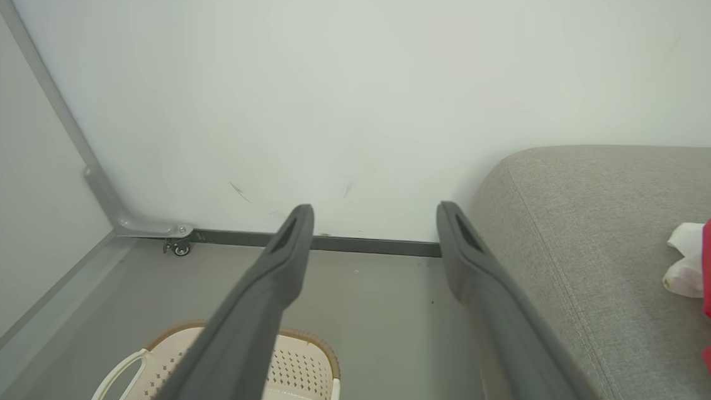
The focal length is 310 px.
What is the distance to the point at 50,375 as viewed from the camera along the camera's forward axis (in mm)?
566

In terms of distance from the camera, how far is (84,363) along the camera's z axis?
58.4 centimetres

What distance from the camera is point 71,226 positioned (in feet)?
2.21

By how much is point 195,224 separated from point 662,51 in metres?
0.96

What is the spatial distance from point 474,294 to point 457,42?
47.3 cm

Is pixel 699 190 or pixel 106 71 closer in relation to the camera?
pixel 699 190

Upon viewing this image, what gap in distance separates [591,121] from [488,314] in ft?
1.85

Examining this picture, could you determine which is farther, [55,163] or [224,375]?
[55,163]

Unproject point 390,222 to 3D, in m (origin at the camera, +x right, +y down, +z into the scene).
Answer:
(0.081, 0.049, 0.697)

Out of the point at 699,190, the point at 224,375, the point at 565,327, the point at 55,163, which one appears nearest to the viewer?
the point at 224,375

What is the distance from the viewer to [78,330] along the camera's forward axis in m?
0.64

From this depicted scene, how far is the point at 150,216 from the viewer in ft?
2.67

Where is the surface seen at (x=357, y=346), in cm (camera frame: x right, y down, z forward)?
(0.6, 27.2, 58.1)

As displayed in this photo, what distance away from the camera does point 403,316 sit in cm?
62.6

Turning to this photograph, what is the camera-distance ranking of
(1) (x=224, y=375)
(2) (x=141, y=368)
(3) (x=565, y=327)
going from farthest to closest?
(2) (x=141, y=368) → (3) (x=565, y=327) → (1) (x=224, y=375)

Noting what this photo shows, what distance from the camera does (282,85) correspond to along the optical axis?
54.7 centimetres

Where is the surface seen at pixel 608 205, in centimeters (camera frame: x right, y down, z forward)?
(26.1, 0.5, 31.1)

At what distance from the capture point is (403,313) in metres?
0.63

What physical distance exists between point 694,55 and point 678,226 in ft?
1.07

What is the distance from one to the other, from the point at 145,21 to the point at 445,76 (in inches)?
20.12

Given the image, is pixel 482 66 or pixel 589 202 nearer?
pixel 589 202

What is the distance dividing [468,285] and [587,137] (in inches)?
22.21

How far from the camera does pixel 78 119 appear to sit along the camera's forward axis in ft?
2.19
